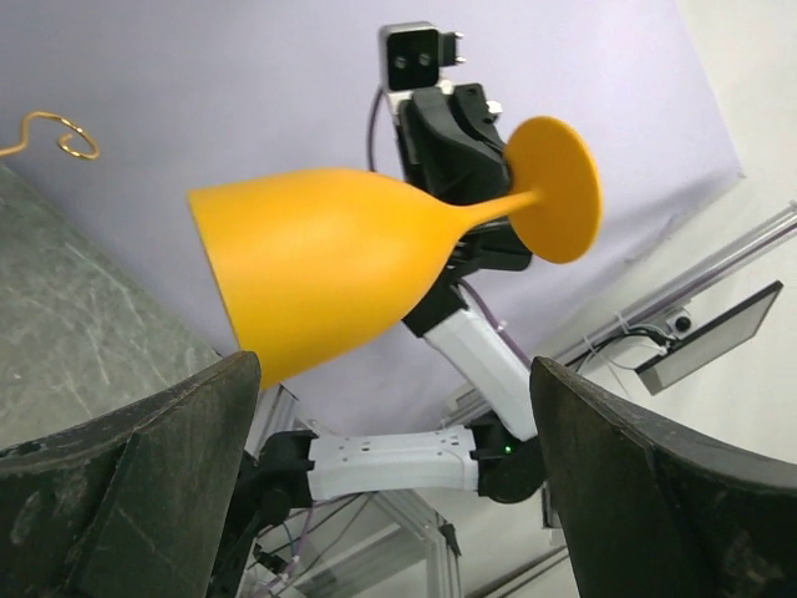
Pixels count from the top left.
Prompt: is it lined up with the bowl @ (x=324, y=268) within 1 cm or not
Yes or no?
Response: no

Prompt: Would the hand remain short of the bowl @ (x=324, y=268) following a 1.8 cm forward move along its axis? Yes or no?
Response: yes

